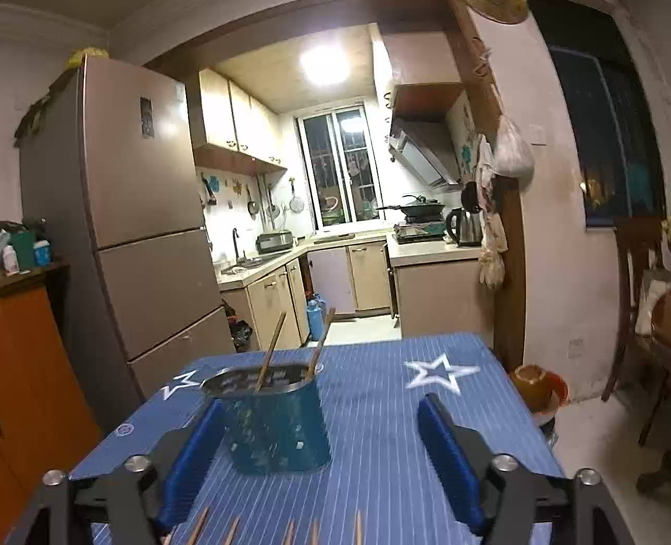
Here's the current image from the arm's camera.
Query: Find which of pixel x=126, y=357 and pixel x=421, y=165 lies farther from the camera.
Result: That's pixel x=421, y=165.
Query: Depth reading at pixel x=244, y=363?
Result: Its depth is about 30.6 inches.
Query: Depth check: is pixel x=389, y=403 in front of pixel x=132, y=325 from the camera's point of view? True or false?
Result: true
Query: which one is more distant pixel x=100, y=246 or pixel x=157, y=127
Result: The farther one is pixel x=157, y=127.
